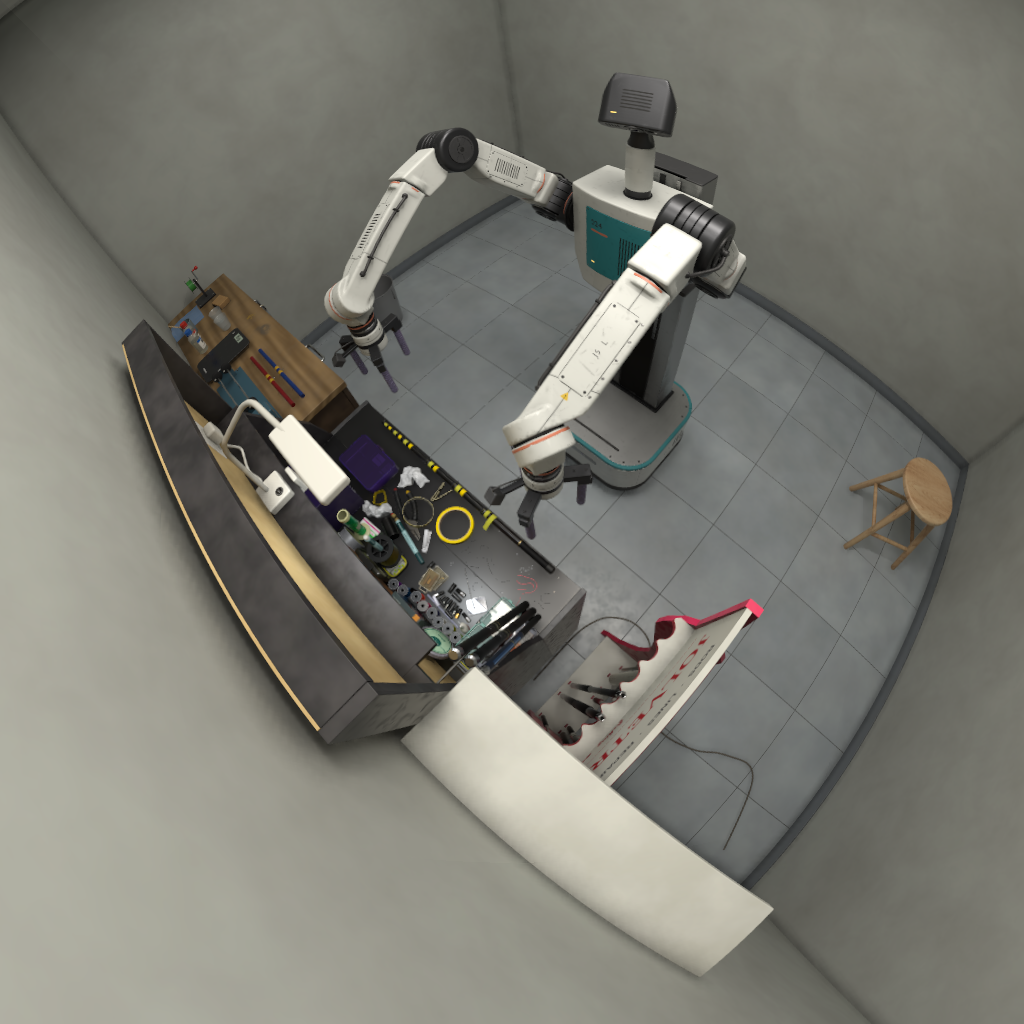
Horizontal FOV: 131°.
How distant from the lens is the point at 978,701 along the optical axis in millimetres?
761

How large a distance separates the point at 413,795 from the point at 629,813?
0.839 ft

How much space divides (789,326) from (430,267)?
224.4 centimetres

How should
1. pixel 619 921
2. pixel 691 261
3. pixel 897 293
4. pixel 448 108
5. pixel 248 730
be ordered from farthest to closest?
pixel 448 108, pixel 897 293, pixel 691 261, pixel 619 921, pixel 248 730

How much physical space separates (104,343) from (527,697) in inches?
66.14

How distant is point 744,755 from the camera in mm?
1389

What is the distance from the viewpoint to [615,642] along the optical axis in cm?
156.7

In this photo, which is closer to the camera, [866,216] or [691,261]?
[691,261]

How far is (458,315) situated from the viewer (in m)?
2.341

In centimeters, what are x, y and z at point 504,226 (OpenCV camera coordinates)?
(-5.2, -196.9, 264.8)

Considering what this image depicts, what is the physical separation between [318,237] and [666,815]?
3.165 meters

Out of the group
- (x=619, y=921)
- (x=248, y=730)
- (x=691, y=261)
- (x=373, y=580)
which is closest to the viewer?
(x=248, y=730)

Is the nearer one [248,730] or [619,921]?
[248,730]

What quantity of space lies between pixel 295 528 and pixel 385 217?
0.617m

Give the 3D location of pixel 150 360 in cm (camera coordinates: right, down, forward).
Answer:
(-58.1, -24.4, 52.3)

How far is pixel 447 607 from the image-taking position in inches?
38.77

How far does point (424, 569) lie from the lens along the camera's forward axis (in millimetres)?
1032

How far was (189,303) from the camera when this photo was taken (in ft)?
5.208

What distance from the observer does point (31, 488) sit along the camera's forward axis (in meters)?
0.201

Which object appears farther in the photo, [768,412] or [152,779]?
[768,412]

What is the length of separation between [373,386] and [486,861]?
2233 mm

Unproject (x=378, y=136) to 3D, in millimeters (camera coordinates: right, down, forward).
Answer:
(-715, -2012, 1721)

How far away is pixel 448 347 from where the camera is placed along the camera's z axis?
2255 millimetres
